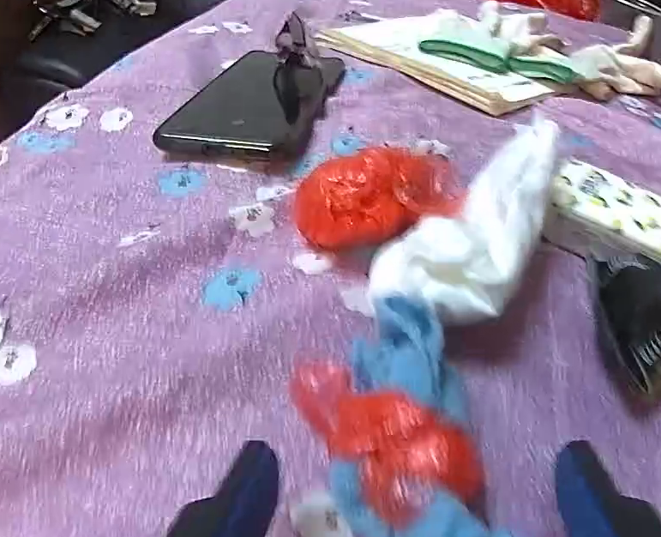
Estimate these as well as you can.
Q: Who's farther from the camera here, the spot at (336, 444) or the spot at (357, 231)? Use a full sentence.
A: Between the spot at (357, 231) and the spot at (336, 444), the one that lies farther from the camera is the spot at (357, 231).
Q: Find the distance between the spot at (271, 212) and the camera. Use a full sentence.
A: From the viewpoint of this photo, the spot at (271, 212) is 9.3 in away.
Q: How far off is the spot at (149, 527) from whoever took this picture? Use a full sentence.
A: The estimated depth of the spot at (149, 527) from the camera is 5.2 in.
